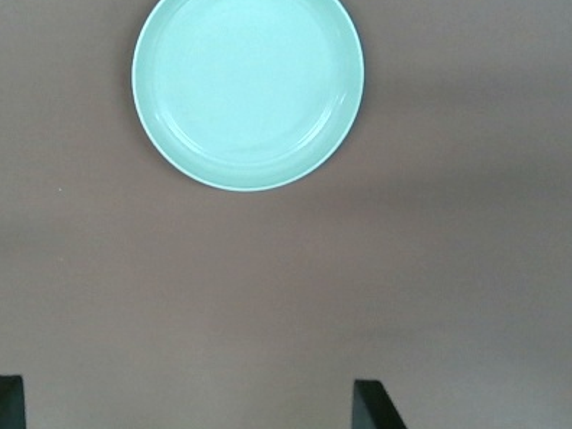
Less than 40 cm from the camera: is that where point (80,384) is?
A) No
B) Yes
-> A)
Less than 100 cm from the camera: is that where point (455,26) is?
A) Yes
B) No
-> A)
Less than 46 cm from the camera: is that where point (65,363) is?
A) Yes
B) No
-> B)
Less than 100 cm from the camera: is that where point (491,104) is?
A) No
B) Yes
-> B)
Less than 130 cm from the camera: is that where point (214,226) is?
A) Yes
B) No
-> A)
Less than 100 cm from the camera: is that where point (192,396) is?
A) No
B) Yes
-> B)
